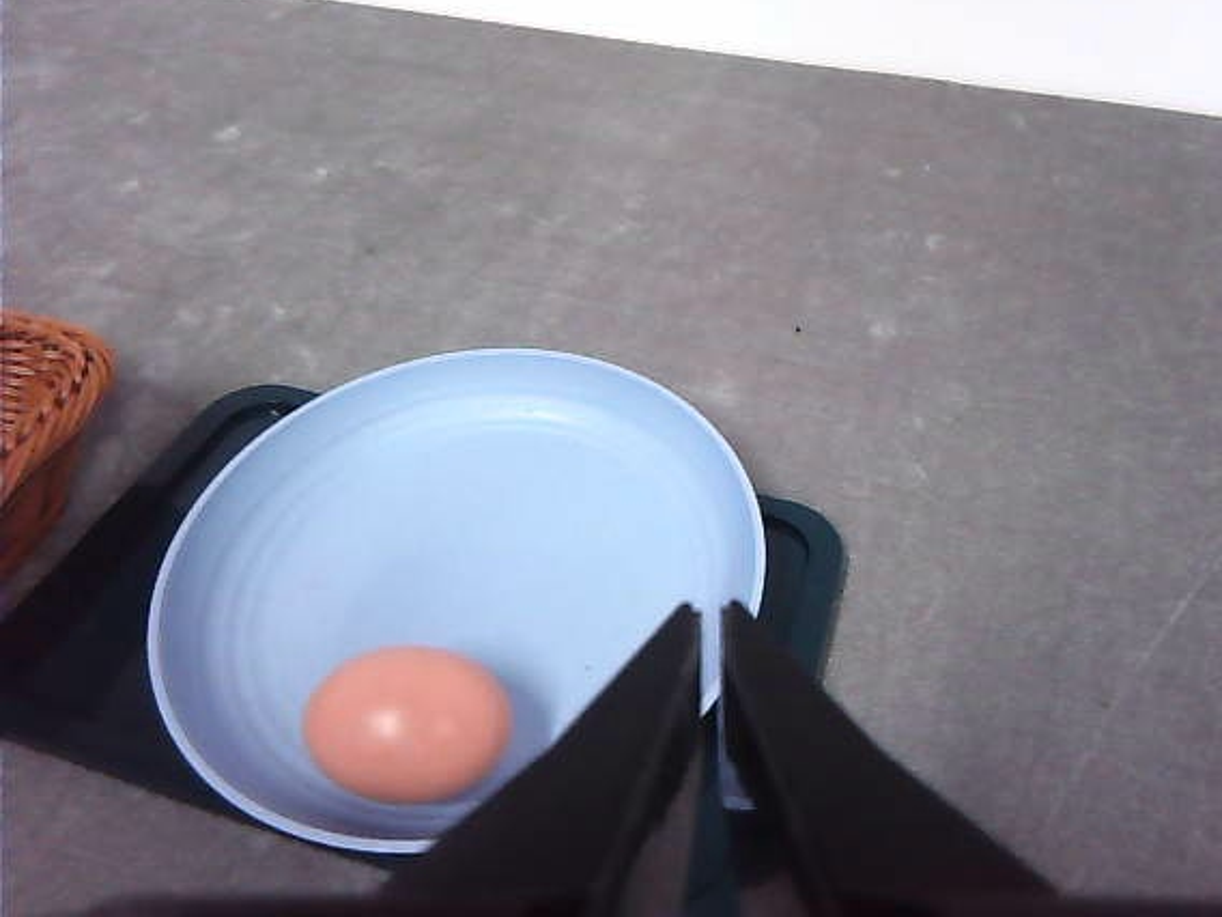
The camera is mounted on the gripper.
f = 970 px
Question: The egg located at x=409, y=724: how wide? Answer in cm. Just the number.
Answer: 5.9

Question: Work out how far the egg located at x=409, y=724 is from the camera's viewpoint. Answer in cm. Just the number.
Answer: 27.6

